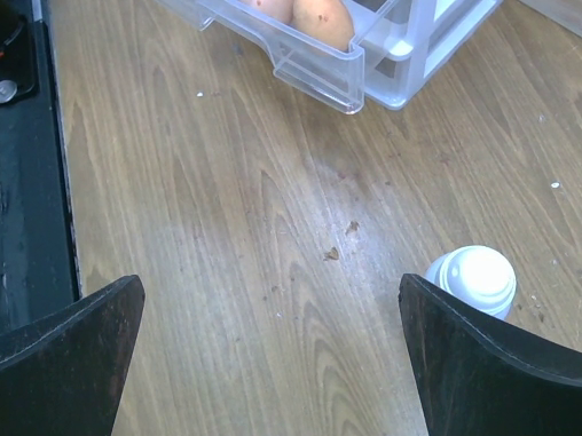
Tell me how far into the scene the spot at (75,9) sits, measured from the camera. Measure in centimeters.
around 52.3 cm

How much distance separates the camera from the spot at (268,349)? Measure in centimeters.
around 34.8 cm

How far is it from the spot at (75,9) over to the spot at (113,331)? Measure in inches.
around 20.7 in

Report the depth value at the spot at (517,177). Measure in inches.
around 14.5 in

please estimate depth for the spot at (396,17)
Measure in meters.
around 0.327 m

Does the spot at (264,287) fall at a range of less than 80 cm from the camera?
yes

